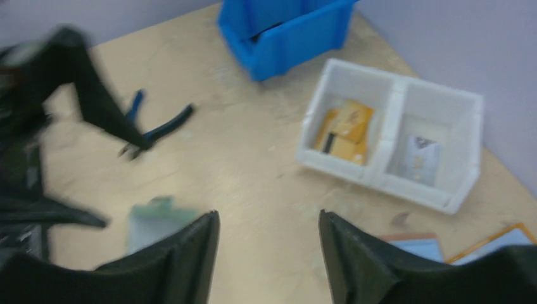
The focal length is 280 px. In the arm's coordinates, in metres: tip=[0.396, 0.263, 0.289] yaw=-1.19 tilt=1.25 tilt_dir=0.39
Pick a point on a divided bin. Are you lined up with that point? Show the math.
Divided bin: pixel (425, 110)
Spot straight below the gripper: (279, 276)
Gap right in the picture ≈ 0.256 m
Gap up in the picture ≈ 0.250 m
Picture right, in the arm's axes = (cos(yaw), sin(yaw)) = (cos(-1.19), sin(-1.19)) = (0.372, -0.928)
Picture up, in the arm's axes = (-sin(yaw), cos(yaw)) = (0.928, 0.372)
Move = gap right × picture right + gap up × picture up = 0.256 × (0.372, -0.928) + 0.250 × (0.928, 0.372) = (0.327, -0.145) m
New position = tip + move = (0.396, 0.263) + (0.327, -0.145) = (0.723, 0.118) m
Distance to move = √(0.327² + (-0.145)²) = 0.358 m
Lined up (within 0.02 m)? 0.358 ≥ 0.02, so no
